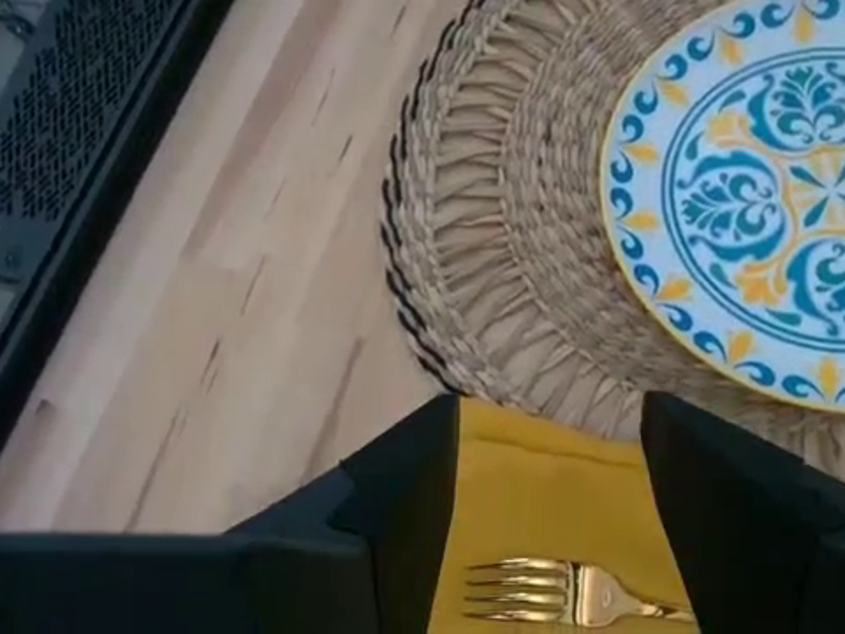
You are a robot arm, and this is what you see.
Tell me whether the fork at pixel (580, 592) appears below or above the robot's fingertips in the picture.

below

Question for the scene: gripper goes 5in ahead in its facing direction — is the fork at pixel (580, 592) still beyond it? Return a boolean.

false

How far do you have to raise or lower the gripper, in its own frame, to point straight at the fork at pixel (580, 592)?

0.128m down

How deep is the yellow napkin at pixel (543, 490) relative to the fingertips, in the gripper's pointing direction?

0.104m

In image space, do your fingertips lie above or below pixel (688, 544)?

above

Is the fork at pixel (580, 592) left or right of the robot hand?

right

